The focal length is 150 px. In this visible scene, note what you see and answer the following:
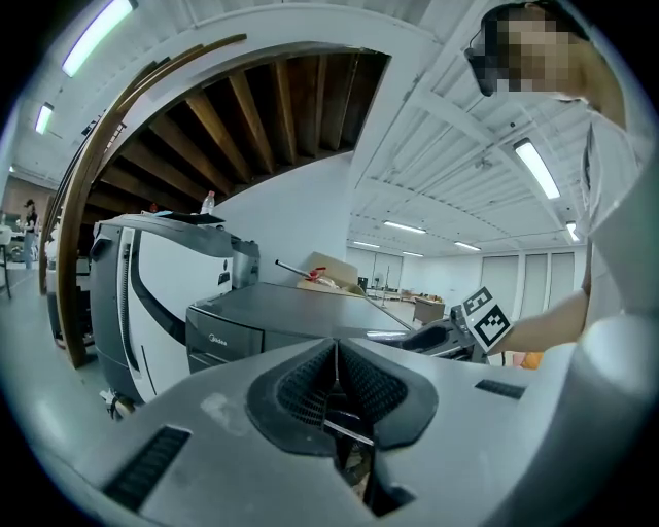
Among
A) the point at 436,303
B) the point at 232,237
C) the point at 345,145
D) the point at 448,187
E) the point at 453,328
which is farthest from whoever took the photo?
the point at 436,303

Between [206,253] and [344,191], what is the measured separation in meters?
1.644

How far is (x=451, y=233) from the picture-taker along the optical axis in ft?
11.954

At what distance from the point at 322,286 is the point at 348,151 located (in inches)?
64.83

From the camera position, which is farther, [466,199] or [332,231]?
[466,199]

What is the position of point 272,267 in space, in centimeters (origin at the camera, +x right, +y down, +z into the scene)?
(-65.0, 4.4, 165.7)

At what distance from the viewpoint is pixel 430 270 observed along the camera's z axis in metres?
5.113

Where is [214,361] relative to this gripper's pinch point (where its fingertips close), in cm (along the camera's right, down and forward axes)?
(-26.6, 16.6, 15.3)

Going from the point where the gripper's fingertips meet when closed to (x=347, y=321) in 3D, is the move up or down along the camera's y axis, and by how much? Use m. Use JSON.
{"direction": "down", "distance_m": 0.100}

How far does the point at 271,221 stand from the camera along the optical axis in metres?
1.627

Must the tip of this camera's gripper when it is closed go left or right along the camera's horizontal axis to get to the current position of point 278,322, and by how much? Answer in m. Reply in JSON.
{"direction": "left", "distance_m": 0.120}

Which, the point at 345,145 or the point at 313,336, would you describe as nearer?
the point at 313,336

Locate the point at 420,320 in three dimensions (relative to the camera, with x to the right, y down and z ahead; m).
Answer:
(2.466, 1.589, 3.802)

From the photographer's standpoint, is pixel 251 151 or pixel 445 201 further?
pixel 445 201

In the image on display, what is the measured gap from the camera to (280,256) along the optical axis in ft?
5.481

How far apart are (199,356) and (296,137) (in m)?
1.781

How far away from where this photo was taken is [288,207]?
165.0 centimetres

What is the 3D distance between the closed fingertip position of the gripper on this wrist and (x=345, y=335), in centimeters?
21.0

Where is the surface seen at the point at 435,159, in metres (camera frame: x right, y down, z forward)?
(1.339, -1.346, 1.561)

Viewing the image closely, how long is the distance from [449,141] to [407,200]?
1.344 metres

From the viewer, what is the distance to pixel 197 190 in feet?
3.887

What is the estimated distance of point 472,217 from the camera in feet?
8.451

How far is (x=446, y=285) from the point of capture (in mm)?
4626

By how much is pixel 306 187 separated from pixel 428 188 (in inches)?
80.95

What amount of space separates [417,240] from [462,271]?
2.048 meters

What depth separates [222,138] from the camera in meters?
0.830

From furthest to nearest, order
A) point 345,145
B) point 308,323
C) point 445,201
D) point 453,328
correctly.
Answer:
1. point 445,201
2. point 345,145
3. point 308,323
4. point 453,328
